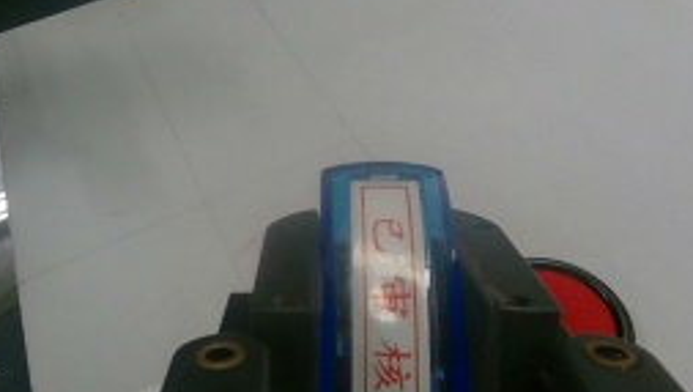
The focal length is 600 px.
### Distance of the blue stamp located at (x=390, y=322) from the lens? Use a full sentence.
The distance between the lens and the blue stamp located at (x=390, y=322) is 8.1 cm.

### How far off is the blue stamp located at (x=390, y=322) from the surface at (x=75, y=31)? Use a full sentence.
The real-world distance between the surface at (x=75, y=31) and the blue stamp located at (x=390, y=322) is approximately 44.9 cm.

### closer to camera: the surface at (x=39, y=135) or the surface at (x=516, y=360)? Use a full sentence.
Of the surface at (x=39, y=135) and the surface at (x=516, y=360), nearest the camera position is the surface at (x=516, y=360).

